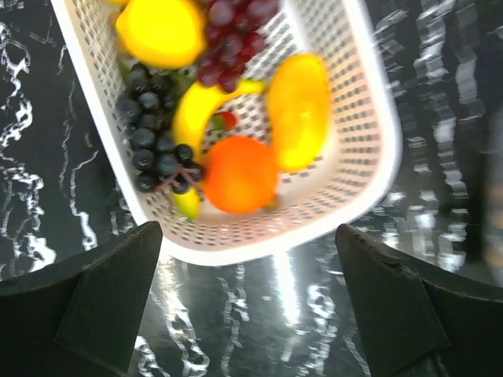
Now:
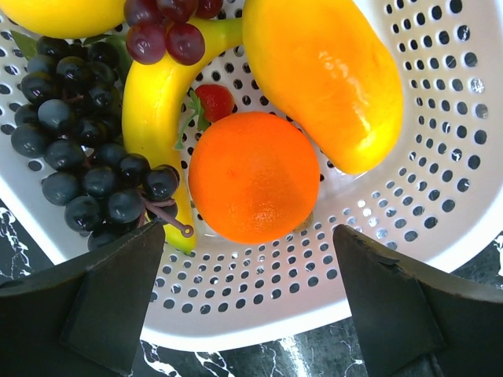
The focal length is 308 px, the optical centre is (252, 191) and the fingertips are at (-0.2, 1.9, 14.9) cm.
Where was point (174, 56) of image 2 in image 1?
[220, 87]
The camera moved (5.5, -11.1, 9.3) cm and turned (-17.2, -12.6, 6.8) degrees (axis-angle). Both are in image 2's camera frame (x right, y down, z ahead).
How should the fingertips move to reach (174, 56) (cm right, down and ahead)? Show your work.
Match in image 1: (220, 87)
Lens distortion: small
With the camera's turn undone = (220, 87) rotated by (17.2, 12.6, -6.8) degrees = (268, -30)
Shift in x = 268 − 174 = 94 px
Pixels from centre = 268 − 252 = 16 px
Depth = (focal length × move right − pixels from centre × move ahead) / shift = (308 × 5.5 − 16 × 9.3) / 94 = (1694 − 148.8) / 94 = 1545.2 / 94 = 16.4 cm
Right of the camera = (x − centre x) × depth / focal length = (174 − 252) × 16.4 / 308 = -4.2 cm
Down from the camera = (y − centre y) × depth / focal length = (56 − 191) × 16.4 / 308 = -7.2 cm
Offset = (right, down, depth) − fingertips = (-4.2, -7.2, 16.4) − (-0.2, 1.9, 14.9) = (-4.0, -9.1, 1.5) cm
If I closed now, would that point be between the fingertips? no
